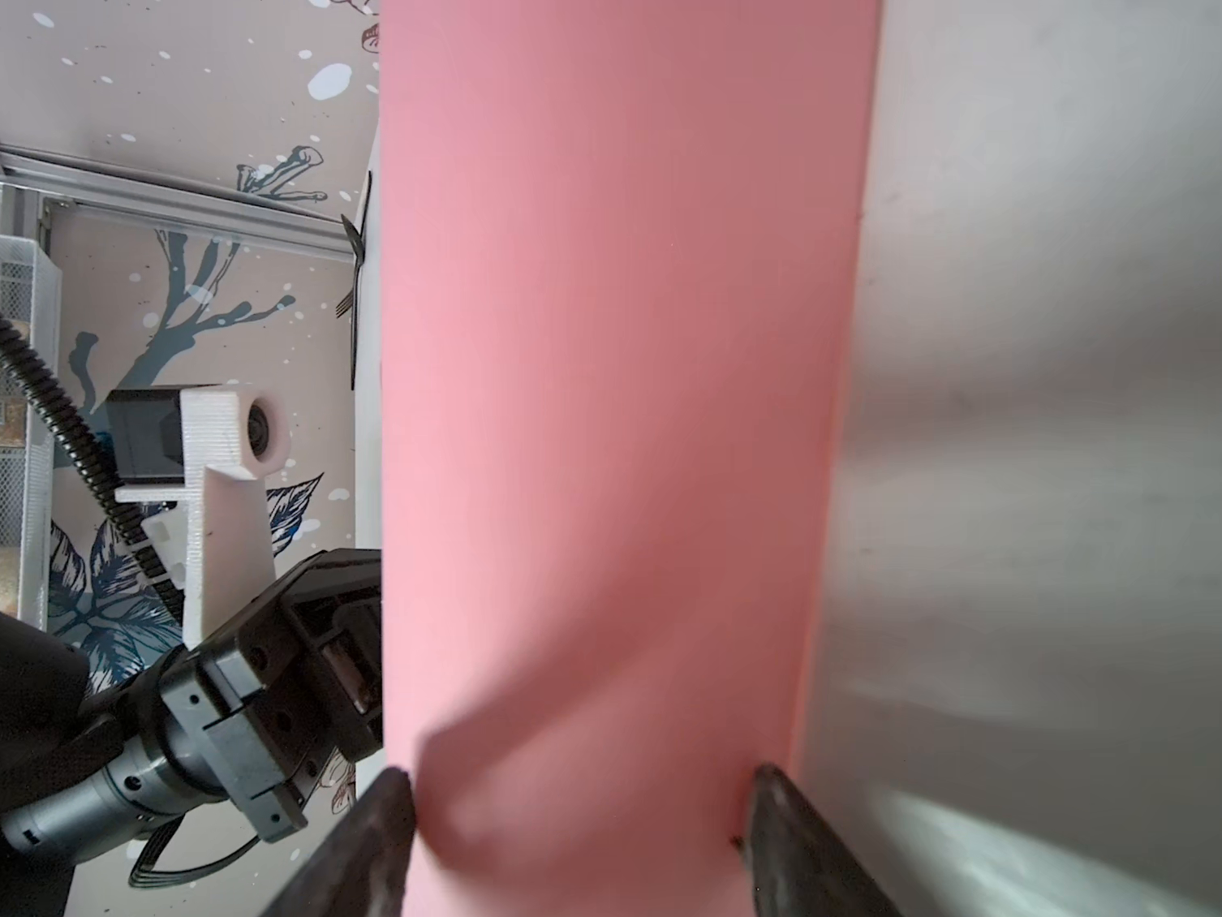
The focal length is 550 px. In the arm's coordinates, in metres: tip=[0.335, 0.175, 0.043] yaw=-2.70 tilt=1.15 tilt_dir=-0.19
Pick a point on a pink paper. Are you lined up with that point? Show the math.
Pink paper: pixel (621, 153)
Going straight down, the gripper lands at: (602, 797)
Error right in the picture ≈ 0.030 m
Error up in the picture ≈ 0.087 m
Picture right, in the arm's axes = (cos(yaw), sin(yaw)) = (cos(-2.70), sin(-2.70)) = (-0.904, -0.427)
Picture up, in the arm's axes = (-sin(yaw), cos(yaw)) = (0.427, -0.904)
Move = error right * picture right + error up * picture up = 0.030 * (-0.904, -0.427) + 0.087 * (0.427, -0.904) = (0.010, -0.091) m
Goal = tip + move = (0.335, 0.175) + (0.010, -0.091) = (0.345, 0.084) m
Distance to move = sqrt(0.010^2 + (-0.091)^2) = 0.092 m
Lined up (within 0.02 m)? 0.092 >= 0.02, so no
